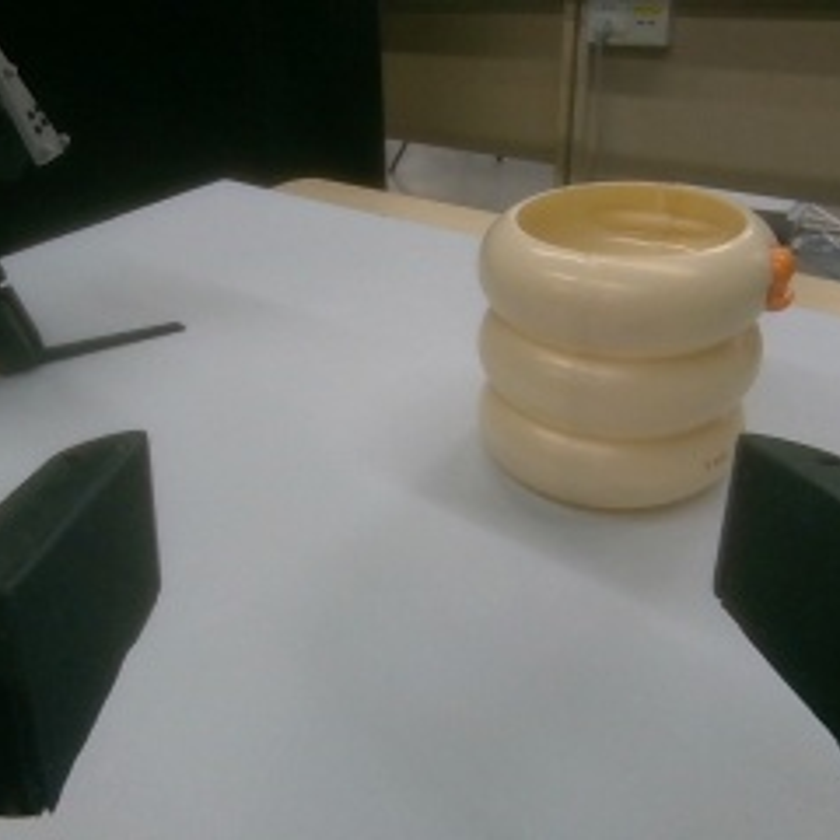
Question: Need depth of the cream ribbed holder at pixel (638,271) from the camera. A rough figure will do.
Answer: 23 cm

Question: What's the grasp width for the cream ribbed holder at pixel (638,271)? A rough figure will do.
Answer: 10 cm

